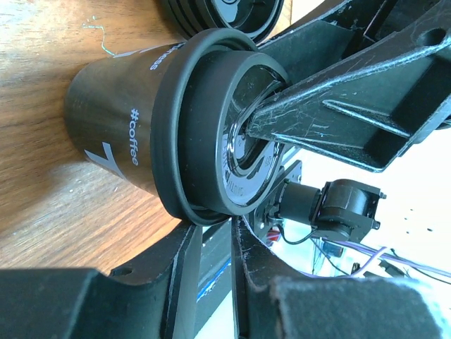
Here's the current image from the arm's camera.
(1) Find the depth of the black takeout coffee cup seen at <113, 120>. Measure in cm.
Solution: I'd say 11.7 centimeters.
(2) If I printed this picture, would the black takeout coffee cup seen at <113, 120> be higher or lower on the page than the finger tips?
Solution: The black takeout coffee cup seen at <113, 120> is higher in the picture.
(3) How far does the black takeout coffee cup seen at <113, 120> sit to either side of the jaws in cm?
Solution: Best guess: 4.2 centimeters to the left.
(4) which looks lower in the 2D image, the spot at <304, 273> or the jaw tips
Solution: The spot at <304, 273> is lower in the 2D image.
